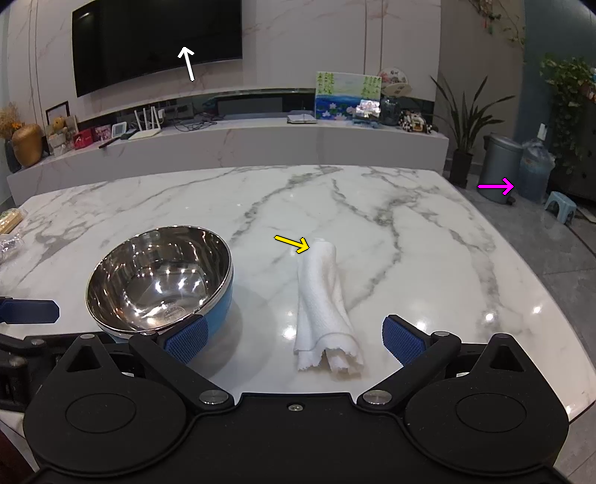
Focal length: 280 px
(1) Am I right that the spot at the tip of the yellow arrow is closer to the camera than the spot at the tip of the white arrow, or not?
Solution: yes
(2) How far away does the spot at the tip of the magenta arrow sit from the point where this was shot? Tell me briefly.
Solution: Approximately 133 centimeters.
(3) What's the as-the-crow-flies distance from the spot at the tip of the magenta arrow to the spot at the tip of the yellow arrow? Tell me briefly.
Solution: Roughly 170 centimeters in a straight line.
